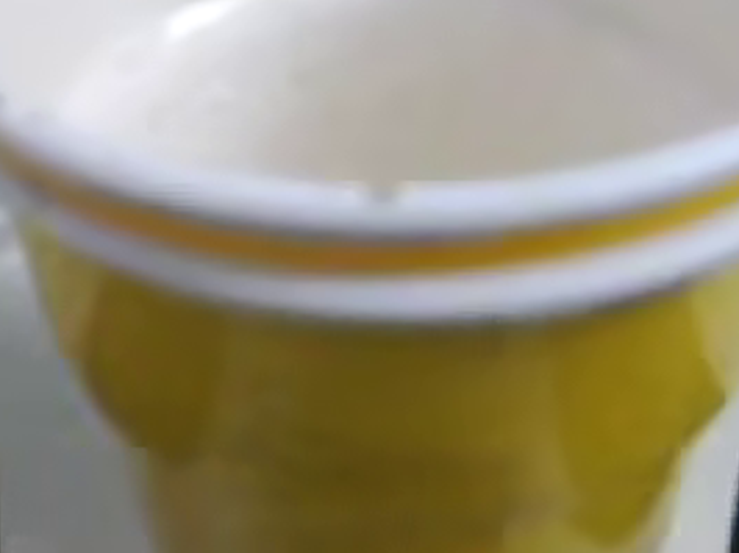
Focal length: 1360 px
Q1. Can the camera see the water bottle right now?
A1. No

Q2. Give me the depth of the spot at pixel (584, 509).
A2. Around 102 mm.

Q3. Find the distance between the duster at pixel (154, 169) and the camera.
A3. There isn't a duster in this view.

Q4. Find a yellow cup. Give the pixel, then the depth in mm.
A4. (409, 229), 73 mm

